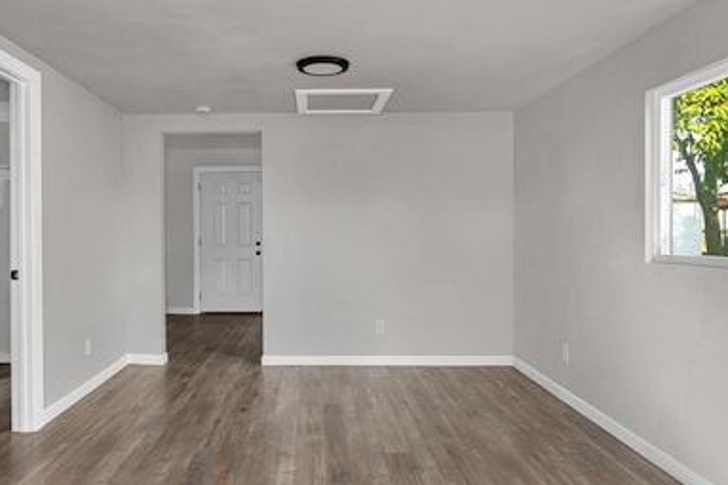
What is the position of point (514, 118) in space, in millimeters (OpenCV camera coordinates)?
(1278, -1070, 5745)

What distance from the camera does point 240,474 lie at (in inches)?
123

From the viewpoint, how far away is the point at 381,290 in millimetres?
5694

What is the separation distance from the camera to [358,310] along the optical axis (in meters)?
5.69

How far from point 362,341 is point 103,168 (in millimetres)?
2627

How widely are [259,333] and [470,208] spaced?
3104 millimetres

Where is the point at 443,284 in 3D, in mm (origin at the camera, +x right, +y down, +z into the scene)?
(678, 365, 5740)

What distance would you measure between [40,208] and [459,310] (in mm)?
3529

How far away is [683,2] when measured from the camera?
3.11 m

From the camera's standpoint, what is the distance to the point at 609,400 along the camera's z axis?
400 cm

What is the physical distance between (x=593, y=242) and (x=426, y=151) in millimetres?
1890

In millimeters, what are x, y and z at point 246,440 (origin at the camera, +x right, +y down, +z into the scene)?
(-680, 1130, 3642)

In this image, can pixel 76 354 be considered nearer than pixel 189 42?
No

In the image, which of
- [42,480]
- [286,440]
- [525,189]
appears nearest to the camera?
[42,480]

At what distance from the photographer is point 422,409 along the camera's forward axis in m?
4.37

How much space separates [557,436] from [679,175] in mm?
1586

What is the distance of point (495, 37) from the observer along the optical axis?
3.59 meters

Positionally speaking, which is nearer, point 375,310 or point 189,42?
point 189,42

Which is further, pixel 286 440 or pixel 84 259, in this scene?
pixel 84 259

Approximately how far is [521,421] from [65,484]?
268 centimetres

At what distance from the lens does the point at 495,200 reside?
577 centimetres

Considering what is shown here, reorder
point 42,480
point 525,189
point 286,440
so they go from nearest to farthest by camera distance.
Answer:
point 42,480 < point 286,440 < point 525,189

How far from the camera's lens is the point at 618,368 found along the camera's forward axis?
3902 mm
